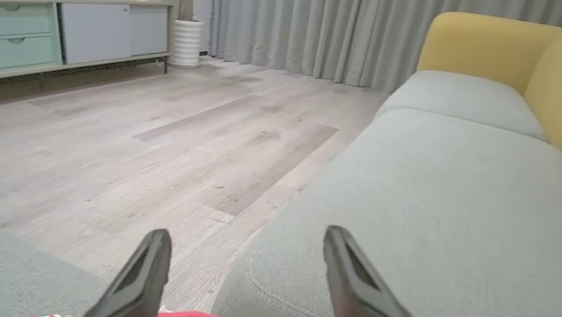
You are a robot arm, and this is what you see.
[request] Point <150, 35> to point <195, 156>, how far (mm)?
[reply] Straight line: 1493 mm.
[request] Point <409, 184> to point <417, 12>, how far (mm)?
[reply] Straight line: 2945 mm.
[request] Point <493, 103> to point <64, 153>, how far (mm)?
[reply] Straight line: 1702 mm.
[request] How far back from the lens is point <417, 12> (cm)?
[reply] Estimated at 327.2 cm.
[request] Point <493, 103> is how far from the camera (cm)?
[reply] The camera is 161.1 cm from point <493, 103>.
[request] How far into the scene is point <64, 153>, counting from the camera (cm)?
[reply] Roughly 145.1 cm.
